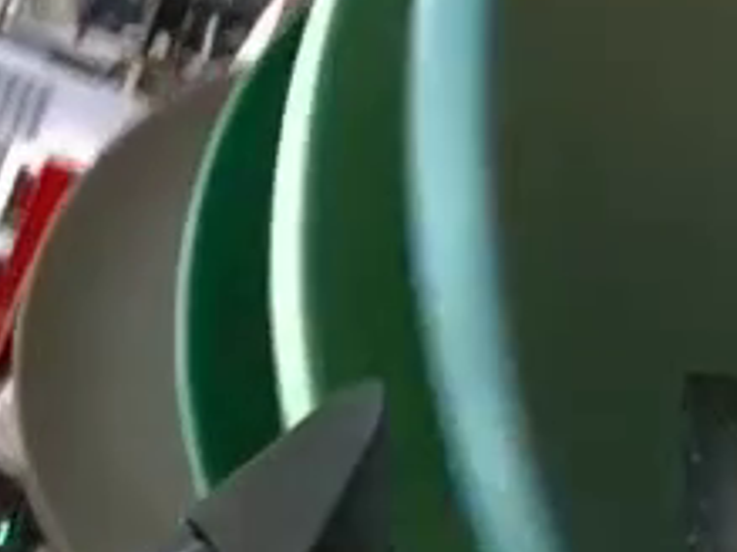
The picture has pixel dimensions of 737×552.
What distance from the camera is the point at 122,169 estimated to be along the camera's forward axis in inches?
15.70

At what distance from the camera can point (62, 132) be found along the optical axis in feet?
6.910

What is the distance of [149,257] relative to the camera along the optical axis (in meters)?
0.403

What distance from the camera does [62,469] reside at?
0.403m

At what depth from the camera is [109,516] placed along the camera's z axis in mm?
406

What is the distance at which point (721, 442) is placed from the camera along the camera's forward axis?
0.299ft

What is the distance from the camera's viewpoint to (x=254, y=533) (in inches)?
2.86

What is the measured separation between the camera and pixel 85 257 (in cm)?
40.1
